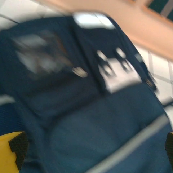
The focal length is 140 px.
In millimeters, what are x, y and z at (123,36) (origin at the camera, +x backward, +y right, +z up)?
(-355, 93, 126)

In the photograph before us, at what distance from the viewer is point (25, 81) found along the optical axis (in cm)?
25.2

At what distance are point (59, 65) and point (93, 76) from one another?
0.07 m

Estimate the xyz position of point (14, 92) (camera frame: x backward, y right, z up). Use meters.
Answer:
(-0.246, -0.122, -0.010)

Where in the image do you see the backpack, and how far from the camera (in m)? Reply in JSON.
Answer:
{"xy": [88, 108], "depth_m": 0.258}

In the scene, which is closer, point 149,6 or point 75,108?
point 75,108

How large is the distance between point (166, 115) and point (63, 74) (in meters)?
0.23

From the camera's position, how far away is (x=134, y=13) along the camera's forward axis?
0.44 m

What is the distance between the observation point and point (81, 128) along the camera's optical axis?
24.0 centimetres

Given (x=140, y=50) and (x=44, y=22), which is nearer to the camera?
(x=44, y=22)

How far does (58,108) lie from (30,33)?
16.0 centimetres

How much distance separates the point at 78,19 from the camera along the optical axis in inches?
12.30

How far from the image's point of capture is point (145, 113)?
0.28 m

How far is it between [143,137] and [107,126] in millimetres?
75

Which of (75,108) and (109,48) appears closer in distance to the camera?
(75,108)

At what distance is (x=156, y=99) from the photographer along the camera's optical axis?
1.001ft

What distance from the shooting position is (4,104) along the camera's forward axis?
246 mm

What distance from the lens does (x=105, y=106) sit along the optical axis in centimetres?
26.6
